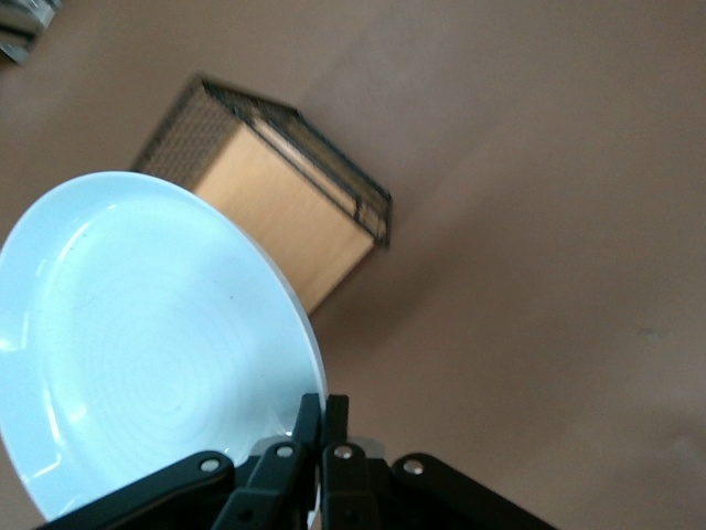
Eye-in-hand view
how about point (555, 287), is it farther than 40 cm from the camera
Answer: Yep
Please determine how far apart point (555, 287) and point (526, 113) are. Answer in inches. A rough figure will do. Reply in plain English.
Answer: The segment joining point (555, 287) and point (526, 113) has a length of 8 in.
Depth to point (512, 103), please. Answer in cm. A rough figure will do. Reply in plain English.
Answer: The range from the camera to point (512, 103) is 47 cm.
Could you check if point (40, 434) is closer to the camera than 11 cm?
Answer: Nope
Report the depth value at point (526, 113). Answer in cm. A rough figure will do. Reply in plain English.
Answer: The camera is separated from point (526, 113) by 47 cm.
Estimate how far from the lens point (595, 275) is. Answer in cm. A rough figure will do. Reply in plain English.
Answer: Seen from the camera, point (595, 275) lies at a depth of 51 cm.
